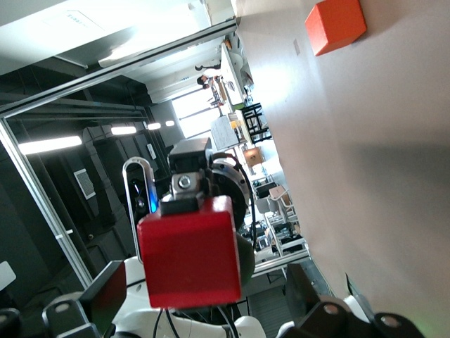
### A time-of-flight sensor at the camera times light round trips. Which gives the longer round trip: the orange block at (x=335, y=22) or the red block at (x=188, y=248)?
The orange block

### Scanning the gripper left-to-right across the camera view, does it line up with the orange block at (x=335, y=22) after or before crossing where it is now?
After

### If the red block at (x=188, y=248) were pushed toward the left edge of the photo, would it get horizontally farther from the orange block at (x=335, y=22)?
Yes

